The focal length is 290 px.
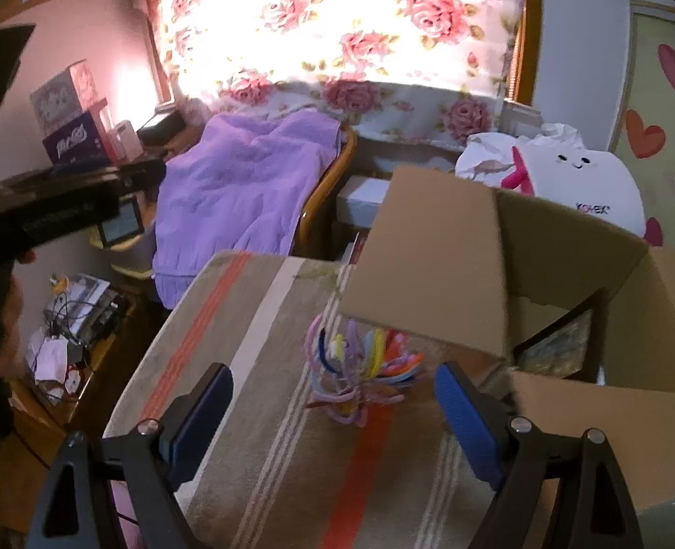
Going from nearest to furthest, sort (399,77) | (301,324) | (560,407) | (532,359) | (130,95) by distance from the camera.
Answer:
(560,407), (532,359), (301,324), (399,77), (130,95)

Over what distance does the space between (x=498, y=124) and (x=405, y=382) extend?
92.0cm

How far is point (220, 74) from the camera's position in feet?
2.85

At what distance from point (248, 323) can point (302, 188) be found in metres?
0.43

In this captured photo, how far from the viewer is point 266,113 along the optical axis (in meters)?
0.92

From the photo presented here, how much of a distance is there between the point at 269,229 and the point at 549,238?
61.8 cm

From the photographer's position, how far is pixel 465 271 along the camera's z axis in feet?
0.74

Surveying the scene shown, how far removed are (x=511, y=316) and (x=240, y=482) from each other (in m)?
0.45

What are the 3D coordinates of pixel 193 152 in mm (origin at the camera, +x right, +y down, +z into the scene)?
(-473, -407, 825)

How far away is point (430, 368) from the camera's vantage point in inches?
14.65

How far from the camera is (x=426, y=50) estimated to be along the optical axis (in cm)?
68.6

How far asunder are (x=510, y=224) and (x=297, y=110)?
81.8 cm

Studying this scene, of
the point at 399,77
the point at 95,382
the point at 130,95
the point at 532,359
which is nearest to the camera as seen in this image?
the point at 532,359

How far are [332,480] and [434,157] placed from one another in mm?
1030

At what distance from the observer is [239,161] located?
2.598 ft

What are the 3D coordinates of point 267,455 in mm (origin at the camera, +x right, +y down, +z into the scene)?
(-84, 218, 298)

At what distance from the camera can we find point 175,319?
0.43 metres

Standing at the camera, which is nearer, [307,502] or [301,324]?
[307,502]

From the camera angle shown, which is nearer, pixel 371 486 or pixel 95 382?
pixel 371 486

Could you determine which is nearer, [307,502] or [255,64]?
[307,502]

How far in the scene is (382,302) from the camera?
20.3 centimetres

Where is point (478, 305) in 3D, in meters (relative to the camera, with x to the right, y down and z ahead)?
(0.106, 0.023, 0.200)

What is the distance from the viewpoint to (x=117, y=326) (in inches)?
27.51
